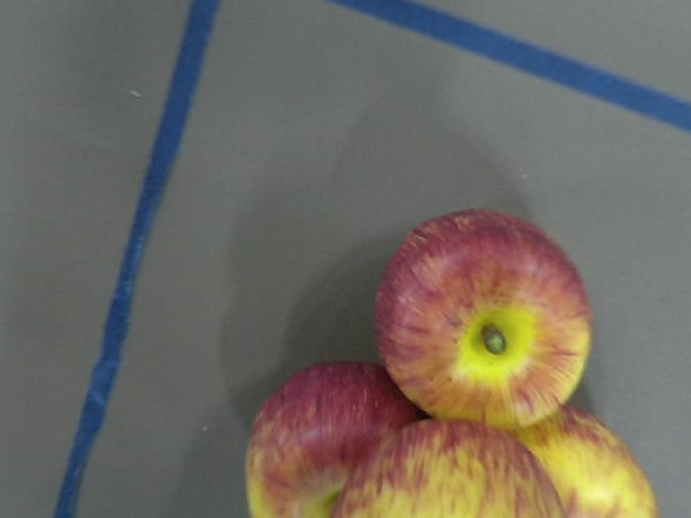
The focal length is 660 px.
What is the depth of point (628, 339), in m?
0.257
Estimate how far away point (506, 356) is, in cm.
19.5
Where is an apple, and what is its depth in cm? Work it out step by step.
Pixel: (482, 311)
Edges: (375, 299), (589, 334)
Apparent size = sqrt((589 - 375)^2 + (334 - 299)^2) = 217 px
Real size ≈ 6.6 cm
Distance from the camera = focal length * real size / apparent size = 660 * 6.6 / 217 = 20.1 cm
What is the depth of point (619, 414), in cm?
26.2
